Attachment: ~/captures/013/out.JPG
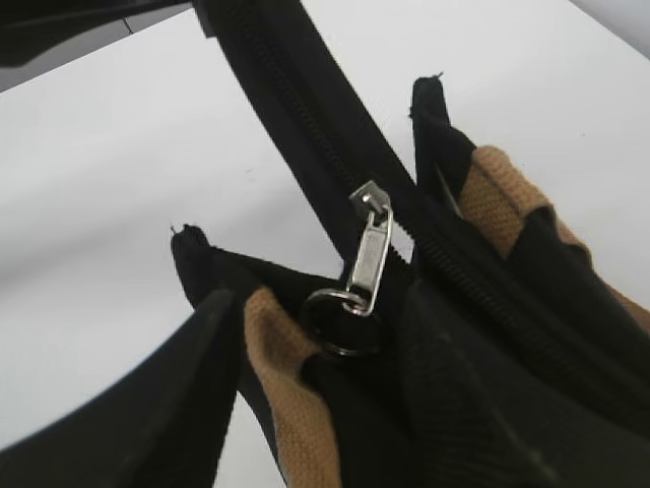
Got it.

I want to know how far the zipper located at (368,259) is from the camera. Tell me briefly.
Its depth is about 4.8 in.
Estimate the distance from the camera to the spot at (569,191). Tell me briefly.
Estimated at 12.6 in.
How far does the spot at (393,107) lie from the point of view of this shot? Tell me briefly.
Roughly 15.4 in.
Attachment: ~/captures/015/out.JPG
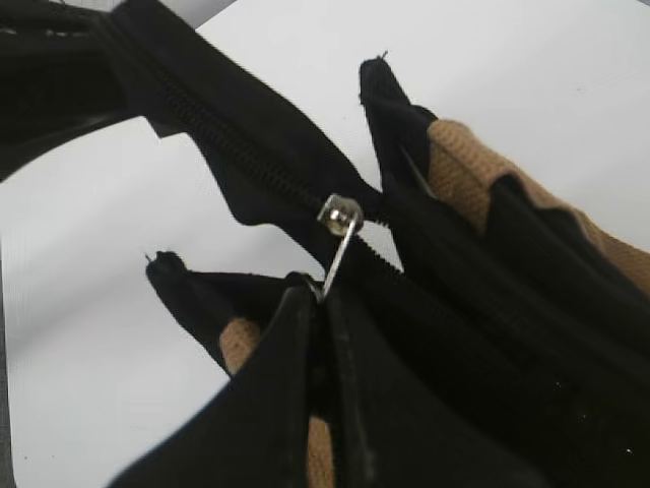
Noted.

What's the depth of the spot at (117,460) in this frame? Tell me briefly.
Estimated at 12.6 in.
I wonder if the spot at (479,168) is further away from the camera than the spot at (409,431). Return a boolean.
True
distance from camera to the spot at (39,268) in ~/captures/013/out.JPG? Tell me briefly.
The depth is 15.4 in.
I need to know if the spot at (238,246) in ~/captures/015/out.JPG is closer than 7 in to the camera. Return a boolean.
False
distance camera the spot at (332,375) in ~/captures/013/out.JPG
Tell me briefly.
Estimated at 4.7 in.
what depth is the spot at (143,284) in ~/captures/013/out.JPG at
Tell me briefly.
Close to 14.1 in.
